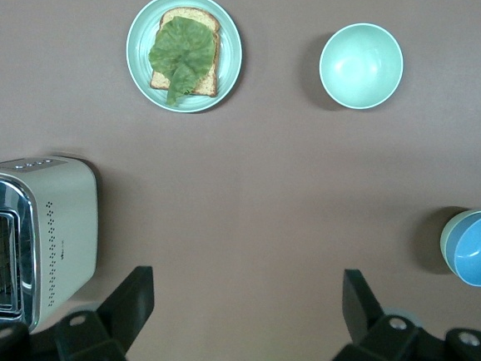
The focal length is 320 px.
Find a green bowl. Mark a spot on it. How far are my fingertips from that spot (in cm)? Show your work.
Where the fingertips would meet: pixel (248, 286), depth ≈ 16.4 cm
Green bowl: pixel (361, 59), depth ≈ 55.7 cm
Forward = object depth - fingertip depth = 55.7 - 16.4 = 39.3 cm
Right of the fingertips ≈ 17.1 cm
Down from the fingertips ≈ -24.5 cm
Distance = sqrt(forward^2 + right^2 + down^2) = sqrt(39.3^2 + 17.1^2 + (-24.5)^2) = 49.4 cm
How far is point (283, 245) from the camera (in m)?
0.624
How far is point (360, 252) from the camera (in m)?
0.624
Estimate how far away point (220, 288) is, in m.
0.640
